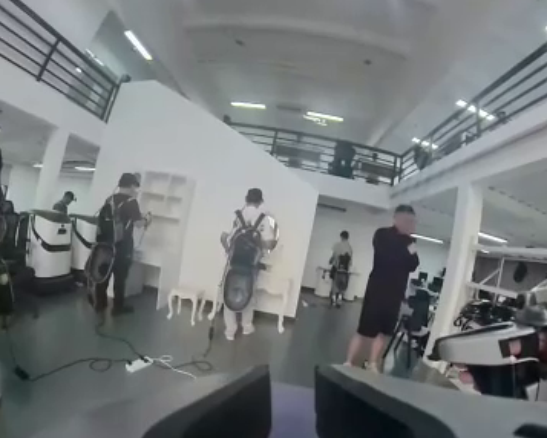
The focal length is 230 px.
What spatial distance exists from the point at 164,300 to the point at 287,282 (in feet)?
5.819

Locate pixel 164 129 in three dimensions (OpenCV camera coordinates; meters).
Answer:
(-1.770, -1.492, 3.594)

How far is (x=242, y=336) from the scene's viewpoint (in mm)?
2576

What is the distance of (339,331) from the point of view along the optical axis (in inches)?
127.72

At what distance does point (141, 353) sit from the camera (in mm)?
1773

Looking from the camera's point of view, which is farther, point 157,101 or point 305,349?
point 157,101

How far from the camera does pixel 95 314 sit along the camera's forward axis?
2.223 m

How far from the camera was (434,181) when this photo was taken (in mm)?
3298

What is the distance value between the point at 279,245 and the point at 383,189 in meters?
3.074

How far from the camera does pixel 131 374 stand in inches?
56.47

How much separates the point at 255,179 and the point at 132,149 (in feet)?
6.974

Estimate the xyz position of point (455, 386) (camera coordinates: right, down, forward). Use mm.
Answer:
(2137, 1910, 1780)

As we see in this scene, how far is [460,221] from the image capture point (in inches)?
94.92

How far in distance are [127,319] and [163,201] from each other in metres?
1.743

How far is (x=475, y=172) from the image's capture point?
227.5 centimetres

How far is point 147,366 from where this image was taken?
1.593 metres

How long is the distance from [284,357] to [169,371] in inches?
47.60

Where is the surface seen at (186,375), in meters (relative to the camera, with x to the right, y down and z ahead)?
(-0.762, 1.285, 1.608)

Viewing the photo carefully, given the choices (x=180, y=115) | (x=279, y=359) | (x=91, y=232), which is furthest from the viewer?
(x=180, y=115)

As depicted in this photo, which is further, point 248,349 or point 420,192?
point 420,192

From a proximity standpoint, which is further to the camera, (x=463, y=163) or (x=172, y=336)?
(x=463, y=163)

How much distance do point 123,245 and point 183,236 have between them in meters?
0.948

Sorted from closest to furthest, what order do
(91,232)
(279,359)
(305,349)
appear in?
(279,359) → (305,349) → (91,232)
